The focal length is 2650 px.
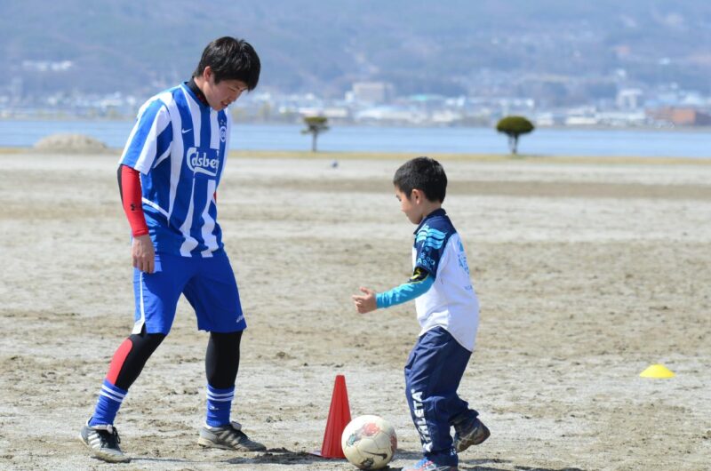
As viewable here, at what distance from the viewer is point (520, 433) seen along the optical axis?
14.2 meters

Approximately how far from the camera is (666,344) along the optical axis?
20687 mm

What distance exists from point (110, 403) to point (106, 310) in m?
10.4

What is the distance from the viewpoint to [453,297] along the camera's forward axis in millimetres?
11773

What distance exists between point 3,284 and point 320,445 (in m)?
12.8

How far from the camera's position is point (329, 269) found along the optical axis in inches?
1142

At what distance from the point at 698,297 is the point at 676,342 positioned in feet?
17.7

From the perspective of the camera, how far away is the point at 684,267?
30.8 m

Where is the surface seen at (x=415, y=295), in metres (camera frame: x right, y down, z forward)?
(0.26, 0.26, 11.44)

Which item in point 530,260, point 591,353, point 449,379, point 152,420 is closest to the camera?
point 449,379

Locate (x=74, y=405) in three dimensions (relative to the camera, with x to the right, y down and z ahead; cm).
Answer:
(-161, 97, 1513)

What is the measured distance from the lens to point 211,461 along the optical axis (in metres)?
12.6

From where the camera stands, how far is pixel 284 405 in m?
15.6

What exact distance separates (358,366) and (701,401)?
2.94 meters

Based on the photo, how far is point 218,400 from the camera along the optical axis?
1334 cm

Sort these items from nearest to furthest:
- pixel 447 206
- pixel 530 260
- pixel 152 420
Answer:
1. pixel 152 420
2. pixel 530 260
3. pixel 447 206

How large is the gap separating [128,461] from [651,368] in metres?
6.48

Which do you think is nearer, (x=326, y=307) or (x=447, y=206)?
(x=326, y=307)

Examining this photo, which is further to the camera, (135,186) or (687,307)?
(687,307)

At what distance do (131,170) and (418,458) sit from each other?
6.57 ft

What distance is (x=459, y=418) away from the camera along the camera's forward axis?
40.2 feet

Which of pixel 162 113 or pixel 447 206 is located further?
pixel 447 206

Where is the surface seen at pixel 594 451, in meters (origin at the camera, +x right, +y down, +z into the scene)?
(1.20, 1.09, 13.29)
